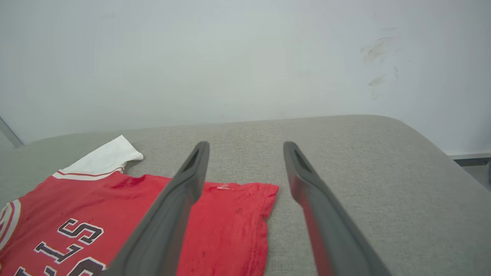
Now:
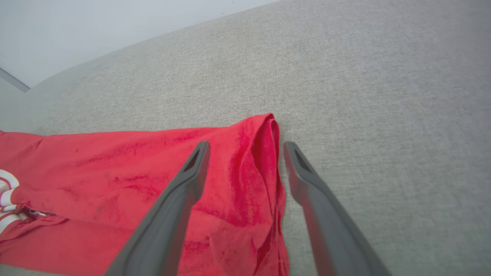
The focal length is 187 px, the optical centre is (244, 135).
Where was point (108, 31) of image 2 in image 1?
[121, 109]
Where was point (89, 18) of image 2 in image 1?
[108, 97]
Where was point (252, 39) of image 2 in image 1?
[248, 156]
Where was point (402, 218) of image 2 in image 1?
out of view
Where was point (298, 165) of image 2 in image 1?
on the gripper
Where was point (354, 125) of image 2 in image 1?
hidden
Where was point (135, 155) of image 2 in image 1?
hidden
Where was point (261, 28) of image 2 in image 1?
[255, 148]
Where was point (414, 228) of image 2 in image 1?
out of view
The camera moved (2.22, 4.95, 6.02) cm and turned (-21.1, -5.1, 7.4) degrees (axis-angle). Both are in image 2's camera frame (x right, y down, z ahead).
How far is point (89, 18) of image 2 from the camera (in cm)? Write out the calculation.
In image 1: (108, 97)
Lens distortion: too large to triangulate
Depth by eye: about 55.1 cm
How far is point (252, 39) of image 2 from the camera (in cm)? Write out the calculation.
In image 1: (248, 156)
Lens distortion: small
Without the rotation = (248, 156) rotated by (21.1, 5.1, -7.4) degrees = (263, 84)
Shift in y = 84 - 39 = 45 px
Pixels from centre = 84 - 135 = -51 px
Depth = (focal length * move down - pixels from centre * move ahead) / shift = (187 * 4.95 - (-51) * 6.02) / 45 = (925.65 - (-307.02)) / 45 = 1232.67 / 45 = 27.4 cm
